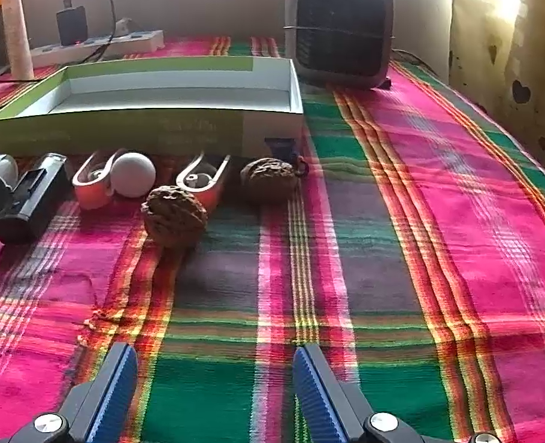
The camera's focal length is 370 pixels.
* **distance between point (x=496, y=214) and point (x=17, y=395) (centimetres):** 28.7
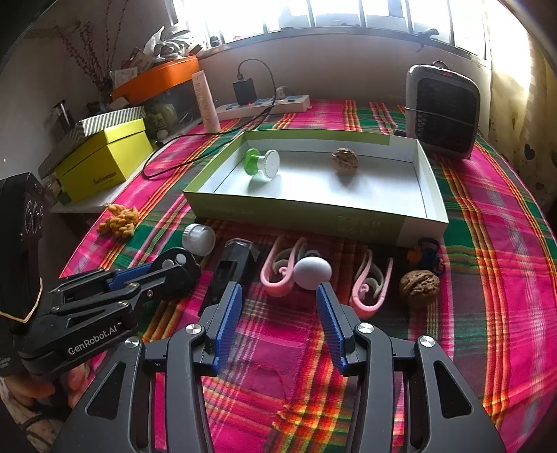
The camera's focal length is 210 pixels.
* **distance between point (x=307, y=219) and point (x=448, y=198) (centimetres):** 16.9
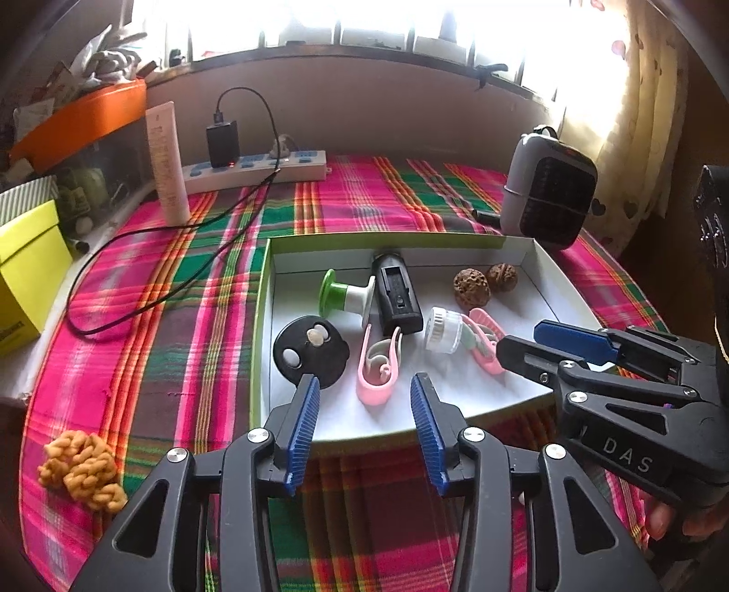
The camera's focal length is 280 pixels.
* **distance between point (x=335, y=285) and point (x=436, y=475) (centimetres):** 12.6
